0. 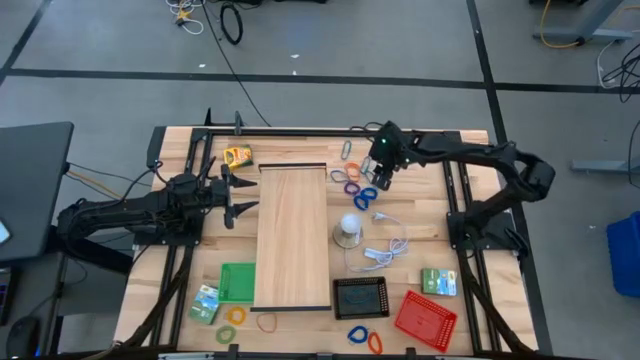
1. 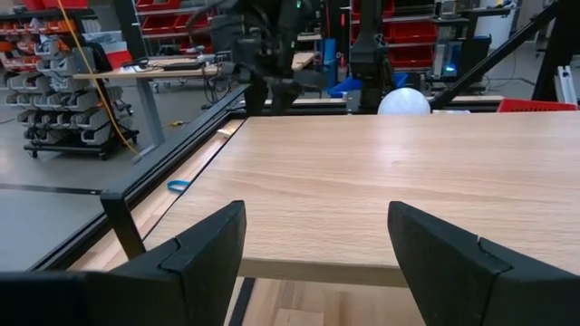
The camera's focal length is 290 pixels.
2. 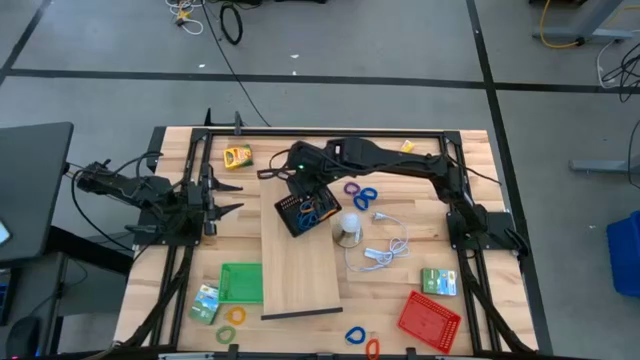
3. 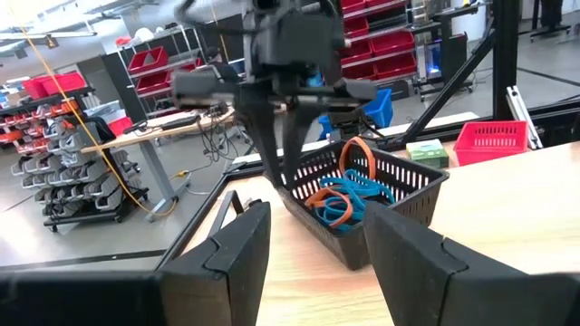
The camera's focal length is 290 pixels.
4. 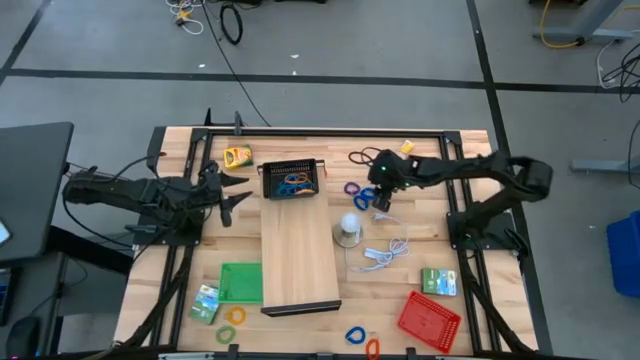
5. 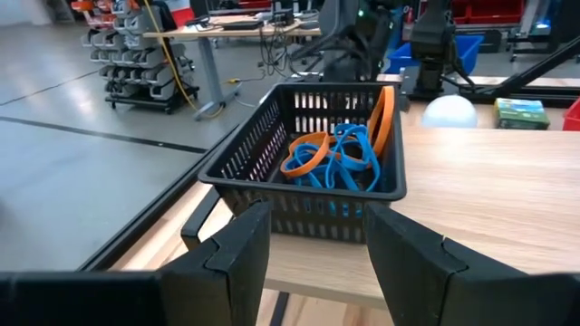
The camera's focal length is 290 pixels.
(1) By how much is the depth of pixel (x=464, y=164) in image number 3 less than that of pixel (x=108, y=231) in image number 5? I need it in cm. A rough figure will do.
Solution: 107 cm.
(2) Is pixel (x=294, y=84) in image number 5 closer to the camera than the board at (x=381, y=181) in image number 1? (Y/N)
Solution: N.
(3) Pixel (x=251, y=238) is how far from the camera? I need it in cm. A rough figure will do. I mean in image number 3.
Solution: 8 cm.
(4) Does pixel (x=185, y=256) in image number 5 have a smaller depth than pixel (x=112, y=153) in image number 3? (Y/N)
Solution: Y.
